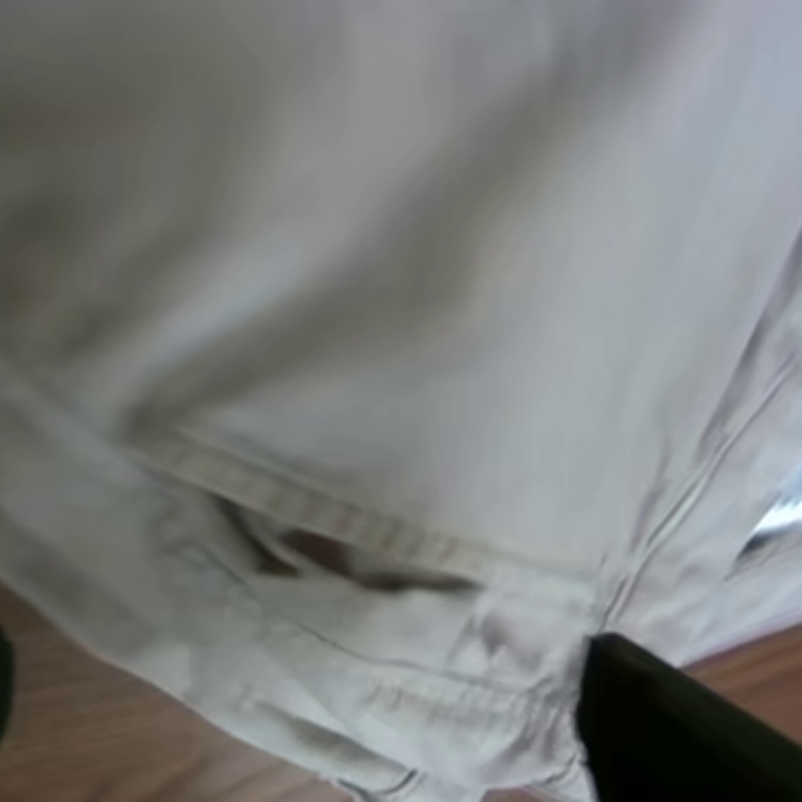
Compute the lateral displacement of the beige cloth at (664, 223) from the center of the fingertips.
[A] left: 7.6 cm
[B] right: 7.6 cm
[B]
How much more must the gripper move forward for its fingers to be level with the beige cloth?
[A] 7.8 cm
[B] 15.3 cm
[A]
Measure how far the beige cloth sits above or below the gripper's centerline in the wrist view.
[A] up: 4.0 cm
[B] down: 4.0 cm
[A]
